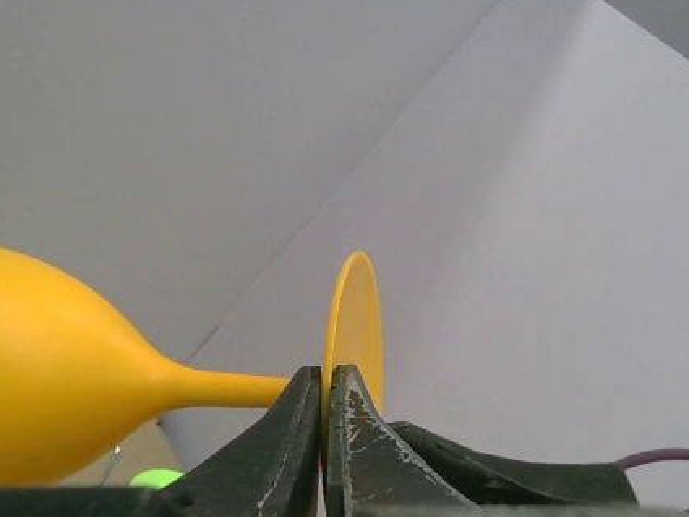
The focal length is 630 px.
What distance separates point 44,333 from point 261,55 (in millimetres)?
668

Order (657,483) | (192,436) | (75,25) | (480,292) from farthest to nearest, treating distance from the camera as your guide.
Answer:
(192,436) → (480,292) → (657,483) → (75,25)

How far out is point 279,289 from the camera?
1.020m

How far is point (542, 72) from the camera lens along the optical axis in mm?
856

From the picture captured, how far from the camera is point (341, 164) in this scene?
0.977 metres

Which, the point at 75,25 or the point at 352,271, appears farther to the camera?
the point at 75,25

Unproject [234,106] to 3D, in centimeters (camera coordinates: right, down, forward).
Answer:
(-13.5, -18.6, 78.0)

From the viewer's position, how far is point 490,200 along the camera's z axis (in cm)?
85.6

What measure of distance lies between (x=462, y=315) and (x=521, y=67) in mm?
355

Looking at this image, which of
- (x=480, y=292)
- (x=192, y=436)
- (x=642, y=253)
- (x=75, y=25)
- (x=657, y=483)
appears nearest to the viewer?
(x=75, y=25)

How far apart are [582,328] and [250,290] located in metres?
0.538

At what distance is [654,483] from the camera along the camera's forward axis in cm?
67.8

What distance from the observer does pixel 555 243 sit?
2.607ft

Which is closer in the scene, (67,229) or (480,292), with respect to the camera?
(67,229)

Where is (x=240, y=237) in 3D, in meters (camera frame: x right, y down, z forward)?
(-0.155, -0.031, 0.955)

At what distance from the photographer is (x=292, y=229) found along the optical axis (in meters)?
1.016

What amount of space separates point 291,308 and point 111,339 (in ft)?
2.818

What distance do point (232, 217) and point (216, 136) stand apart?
0.501 ft

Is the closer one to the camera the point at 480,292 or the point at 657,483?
the point at 657,483

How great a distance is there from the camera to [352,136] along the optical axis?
3.107ft

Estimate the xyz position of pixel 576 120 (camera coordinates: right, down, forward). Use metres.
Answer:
(0.302, -0.179, 0.814)

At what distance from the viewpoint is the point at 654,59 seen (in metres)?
0.776

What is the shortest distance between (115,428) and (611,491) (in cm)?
19.1
